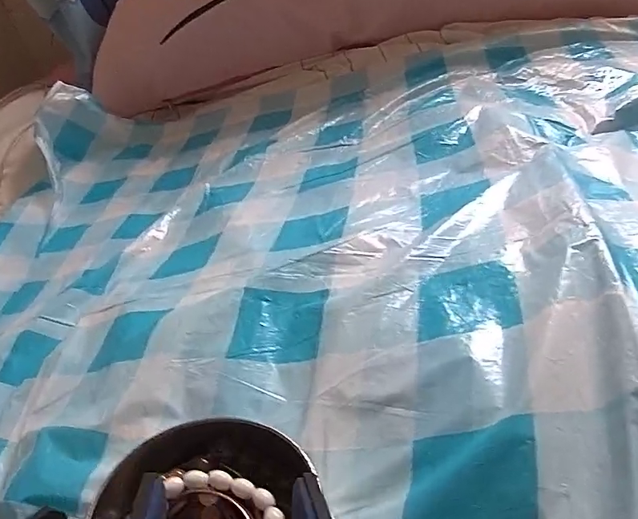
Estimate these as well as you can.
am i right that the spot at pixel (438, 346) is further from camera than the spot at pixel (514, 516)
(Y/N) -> Y
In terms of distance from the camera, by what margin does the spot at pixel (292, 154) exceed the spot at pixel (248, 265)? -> 18.8 cm
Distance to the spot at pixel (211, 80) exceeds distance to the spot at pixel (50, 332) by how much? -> 43.5 cm
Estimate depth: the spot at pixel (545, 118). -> 42.9 cm
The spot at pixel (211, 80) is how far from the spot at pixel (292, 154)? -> 35.5 cm
